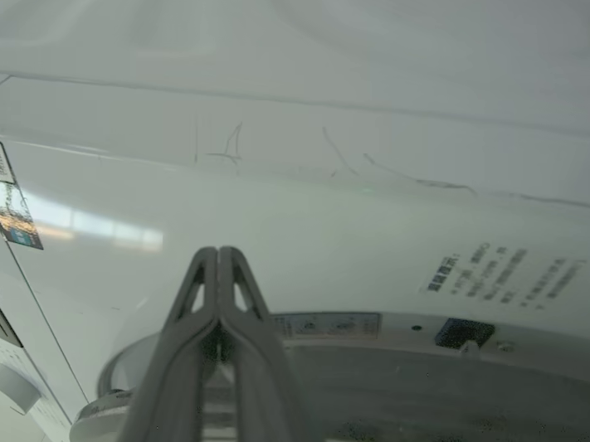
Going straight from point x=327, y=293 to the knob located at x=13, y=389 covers 326 mm.
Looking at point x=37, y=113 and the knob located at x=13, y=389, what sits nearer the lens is point x=37, y=113.
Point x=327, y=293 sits 193 mm from the camera.
